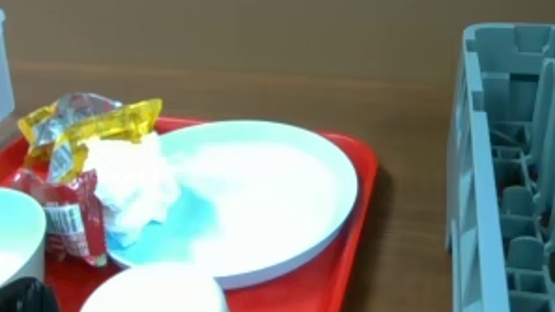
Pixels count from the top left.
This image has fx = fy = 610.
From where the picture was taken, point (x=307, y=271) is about 38.5 cm away.
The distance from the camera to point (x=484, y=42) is 44.9 cm.
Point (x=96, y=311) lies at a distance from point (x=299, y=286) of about 14.9 cm.
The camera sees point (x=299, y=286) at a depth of 37.5 cm.
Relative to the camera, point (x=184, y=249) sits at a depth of 40.6 cm.
